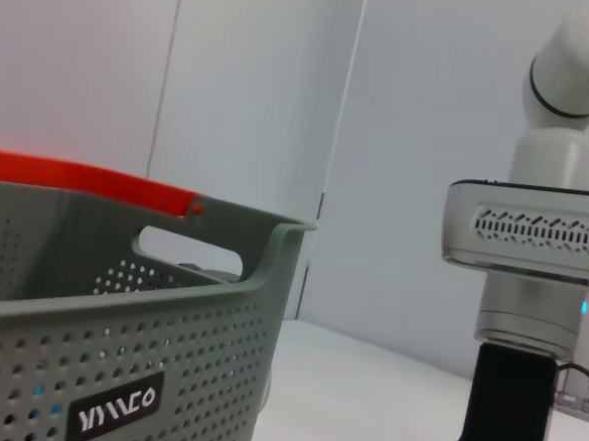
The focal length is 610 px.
Query: Estimate the distance between the camera and the point at <370, 341>. Report lengths in millimeters. A rough figure will do.
Result: 925 millimeters.
Query: From where this photo was taken, how far away is the point at <163, 8>? Report lengths in millimeters. A rough figure will do.
Result: 594 millimeters.
Query: Tell me if the point at <393, 12> is farther away than the point at <292, 256>. Reply YES or NO.
Result: YES.
